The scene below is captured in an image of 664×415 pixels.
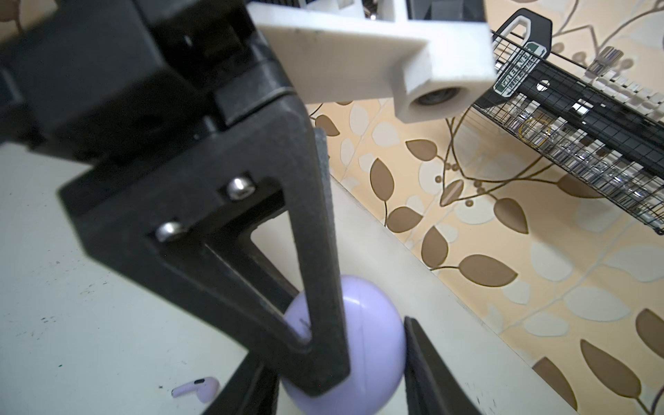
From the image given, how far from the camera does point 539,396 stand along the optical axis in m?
0.434

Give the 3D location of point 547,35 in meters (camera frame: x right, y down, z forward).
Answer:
(0.301, -0.226, 0.338)

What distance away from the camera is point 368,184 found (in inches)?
27.54

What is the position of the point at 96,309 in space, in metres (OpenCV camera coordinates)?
(-0.221, 0.092, 0.211)

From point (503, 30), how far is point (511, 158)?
0.797ft

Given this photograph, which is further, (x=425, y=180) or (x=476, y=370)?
(x=425, y=180)

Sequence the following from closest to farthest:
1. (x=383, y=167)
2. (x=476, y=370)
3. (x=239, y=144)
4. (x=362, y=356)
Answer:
1. (x=239, y=144)
2. (x=362, y=356)
3. (x=476, y=370)
4. (x=383, y=167)

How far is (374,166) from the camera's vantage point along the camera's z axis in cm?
68.4

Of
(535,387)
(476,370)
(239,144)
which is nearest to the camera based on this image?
(239,144)

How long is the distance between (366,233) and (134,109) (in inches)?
21.05

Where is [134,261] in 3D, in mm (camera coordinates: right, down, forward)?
(-52, 14, 59)

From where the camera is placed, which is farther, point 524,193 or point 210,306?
point 524,193

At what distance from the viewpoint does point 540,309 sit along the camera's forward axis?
0.503 metres

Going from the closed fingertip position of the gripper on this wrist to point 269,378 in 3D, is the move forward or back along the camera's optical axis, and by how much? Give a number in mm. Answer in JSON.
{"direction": "back", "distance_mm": 22}

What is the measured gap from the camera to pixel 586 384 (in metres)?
0.473

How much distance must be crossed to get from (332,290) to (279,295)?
0.151 ft

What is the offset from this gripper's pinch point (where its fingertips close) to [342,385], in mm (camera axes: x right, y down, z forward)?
(2, 9, -15)

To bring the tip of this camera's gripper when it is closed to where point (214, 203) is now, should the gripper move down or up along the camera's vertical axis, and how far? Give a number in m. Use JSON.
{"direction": "up", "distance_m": 0.050}

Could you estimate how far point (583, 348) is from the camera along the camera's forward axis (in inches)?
18.53

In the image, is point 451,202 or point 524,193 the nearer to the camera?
point 524,193

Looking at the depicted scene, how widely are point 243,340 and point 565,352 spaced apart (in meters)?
0.700

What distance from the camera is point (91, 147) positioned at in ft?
0.174

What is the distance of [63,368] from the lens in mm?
177

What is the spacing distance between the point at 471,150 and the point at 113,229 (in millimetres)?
618

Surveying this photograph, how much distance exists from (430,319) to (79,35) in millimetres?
517

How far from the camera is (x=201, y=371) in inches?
8.50

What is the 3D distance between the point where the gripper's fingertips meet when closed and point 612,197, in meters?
0.439
